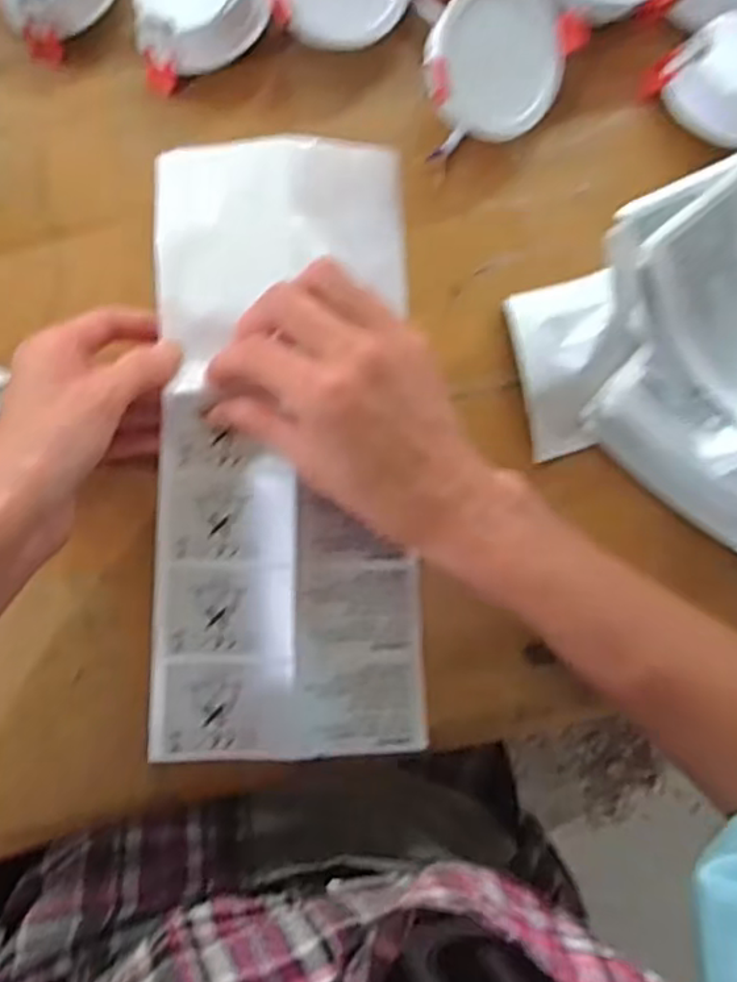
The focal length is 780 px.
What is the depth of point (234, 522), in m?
0.360
